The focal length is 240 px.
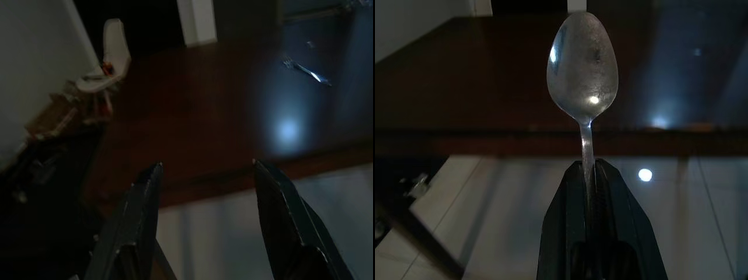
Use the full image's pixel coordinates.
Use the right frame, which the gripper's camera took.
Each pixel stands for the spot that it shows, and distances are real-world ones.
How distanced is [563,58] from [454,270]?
0.854 metres

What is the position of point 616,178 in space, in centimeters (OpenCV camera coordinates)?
(2.0, 1.6, 8.9)

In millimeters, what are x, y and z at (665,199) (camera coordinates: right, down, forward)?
(418, 253, 946)

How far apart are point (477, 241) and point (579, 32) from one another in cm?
93.2

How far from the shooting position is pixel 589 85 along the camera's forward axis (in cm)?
12.5

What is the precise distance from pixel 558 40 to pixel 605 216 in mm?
99

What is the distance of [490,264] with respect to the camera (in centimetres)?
81.1

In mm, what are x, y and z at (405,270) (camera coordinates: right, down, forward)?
(-550, 472, 831)

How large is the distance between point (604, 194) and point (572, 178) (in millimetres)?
16

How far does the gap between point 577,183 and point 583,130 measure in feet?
0.132

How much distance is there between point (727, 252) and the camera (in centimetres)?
78.6

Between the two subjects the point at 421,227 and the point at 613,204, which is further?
the point at 421,227

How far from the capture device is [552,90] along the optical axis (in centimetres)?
13.1

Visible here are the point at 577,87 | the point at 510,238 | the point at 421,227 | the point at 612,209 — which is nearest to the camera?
the point at 612,209

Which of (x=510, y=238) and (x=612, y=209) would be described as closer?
(x=612, y=209)

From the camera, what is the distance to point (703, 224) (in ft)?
2.818

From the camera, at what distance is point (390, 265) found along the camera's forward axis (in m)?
0.851

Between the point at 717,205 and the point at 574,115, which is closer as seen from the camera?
the point at 574,115

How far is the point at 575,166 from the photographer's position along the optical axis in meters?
0.100

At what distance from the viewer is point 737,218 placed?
87.1 cm

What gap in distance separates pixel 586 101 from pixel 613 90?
17 mm

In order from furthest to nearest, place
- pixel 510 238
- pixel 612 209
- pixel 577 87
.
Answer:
1. pixel 510 238
2. pixel 577 87
3. pixel 612 209

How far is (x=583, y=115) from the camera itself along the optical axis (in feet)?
0.410
